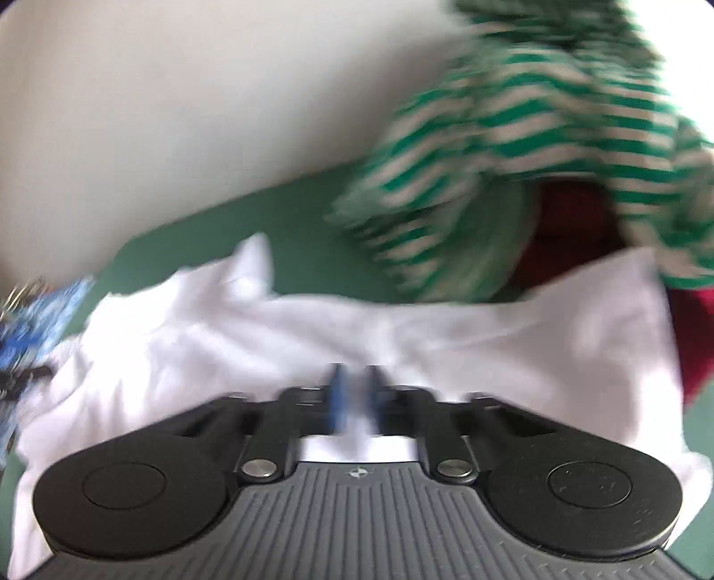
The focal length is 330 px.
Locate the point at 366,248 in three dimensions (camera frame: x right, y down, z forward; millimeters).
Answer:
(4, -42, 297)

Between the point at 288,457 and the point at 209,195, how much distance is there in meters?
0.513

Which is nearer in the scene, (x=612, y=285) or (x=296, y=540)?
(x=296, y=540)

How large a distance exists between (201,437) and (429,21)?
419 millimetres

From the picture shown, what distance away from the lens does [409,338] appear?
198 mm

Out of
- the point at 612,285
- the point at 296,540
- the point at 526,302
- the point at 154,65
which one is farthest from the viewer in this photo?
the point at 154,65

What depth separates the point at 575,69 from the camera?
0.163m

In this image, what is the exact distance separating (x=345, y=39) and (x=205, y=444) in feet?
1.349

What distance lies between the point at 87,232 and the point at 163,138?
0.362m

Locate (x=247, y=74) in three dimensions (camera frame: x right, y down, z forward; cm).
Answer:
(-14.7, -28.4, 34.1)

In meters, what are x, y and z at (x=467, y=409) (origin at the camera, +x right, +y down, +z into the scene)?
(0.029, 0.031, 0.083)

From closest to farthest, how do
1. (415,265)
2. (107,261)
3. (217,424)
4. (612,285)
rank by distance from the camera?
(217,424) → (612,285) → (415,265) → (107,261)

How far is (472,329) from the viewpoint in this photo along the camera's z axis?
0.621 ft

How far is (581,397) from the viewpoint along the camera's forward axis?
5.32 inches

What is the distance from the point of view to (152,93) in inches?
13.80

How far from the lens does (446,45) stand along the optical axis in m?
0.295

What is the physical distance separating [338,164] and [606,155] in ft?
1.138

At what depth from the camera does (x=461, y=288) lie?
22.6 centimetres

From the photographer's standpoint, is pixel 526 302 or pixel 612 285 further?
pixel 526 302

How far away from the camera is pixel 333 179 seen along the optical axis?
422 millimetres

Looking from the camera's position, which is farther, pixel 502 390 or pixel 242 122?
pixel 242 122

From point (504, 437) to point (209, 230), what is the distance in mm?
478

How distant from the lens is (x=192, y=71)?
332mm
